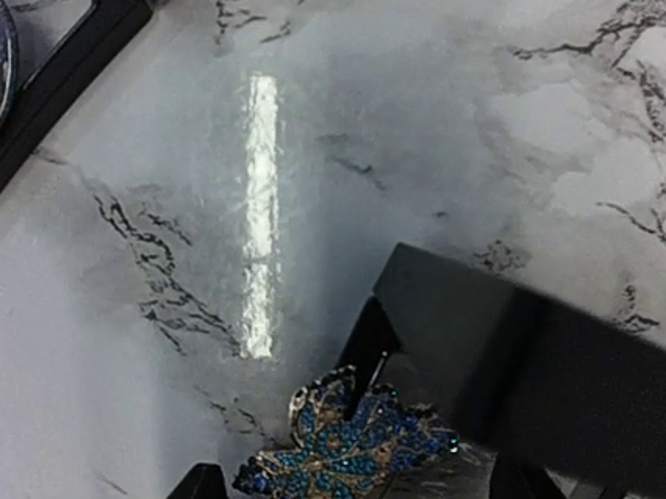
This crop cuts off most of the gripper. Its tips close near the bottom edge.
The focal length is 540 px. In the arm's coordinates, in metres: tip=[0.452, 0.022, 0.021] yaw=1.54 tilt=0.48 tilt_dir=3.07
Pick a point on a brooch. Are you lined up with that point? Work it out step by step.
Brooch: at (347, 451)
Going straight down, the gripper lands at: (345, 479)
Gap right in the picture ≈ 0.001 m
Gap up in the picture ≈ 0.006 m
Picture right, in the arm's axes = (cos(yaw), sin(yaw)) = (cos(1.54), sin(1.54)) = (0.031, 1.000)
Picture up, in the arm's axes = (-sin(yaw), cos(yaw)) = (-1.000, 0.031)
Move = gap right * picture right + gap up * picture up = 0.001 * (0.031, 1.000) + 0.006 * (-1.000, 0.031) = (-0.006, 0.001) m
Target = tip + move = (0.452, 0.022) + (-0.006, 0.001) = (0.446, 0.023) m
Length of the move = sqrt((-0.006)^2 + 0.001^2) = 0.006 m
Lined up (within 0.02 m)? 0.006 < 0.02, so yes
